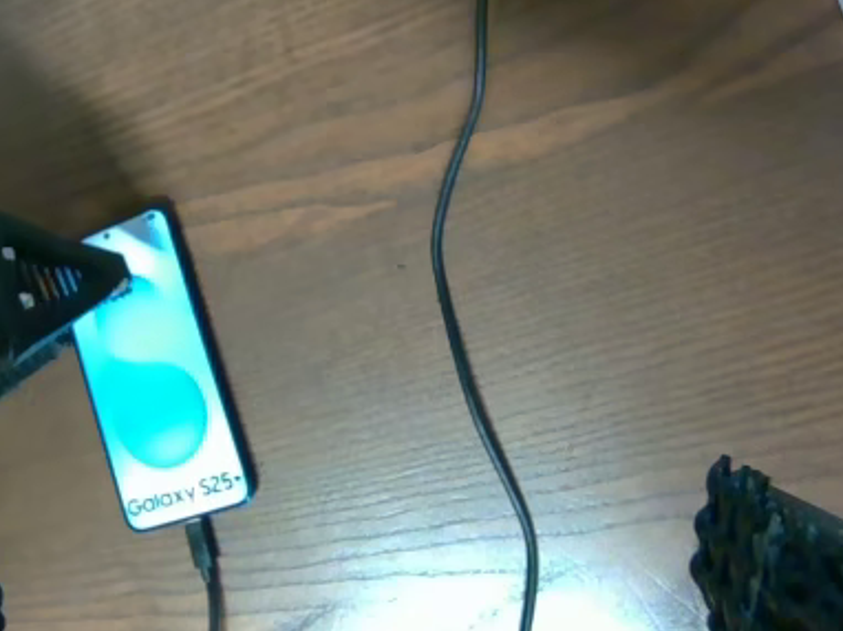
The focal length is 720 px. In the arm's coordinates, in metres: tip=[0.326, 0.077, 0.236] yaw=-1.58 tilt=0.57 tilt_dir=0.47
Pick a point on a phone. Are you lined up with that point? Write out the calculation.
Phone: at (162, 407)
Spot straight below the gripper: (472, 421)
Error right in the picture ≈ -0.154 m
Error up in the picture ≈ 0.003 m
Picture right, in the arm's axes = (cos(yaw), sin(yaw)) = (cos(-1.58), sin(-1.58)) = (-0.009, -1.000)
Picture up, in the arm's axes = (-sin(yaw), cos(yaw)) = (1.000, -0.009)
Move = error right × picture right + error up × picture up = -0.154 × (-0.009, -1.000) + 0.003 × (1.000, -0.009) = (0.004, 0.154) m
New position = tip + move = (0.326, 0.077) + (0.004, 0.154) = (0.330, 0.231) m
Distance to move = √(0.004² + 0.154²) = 0.154 m
Lined up (within 0.02 m)? 0.154 ≥ 0.02, so no
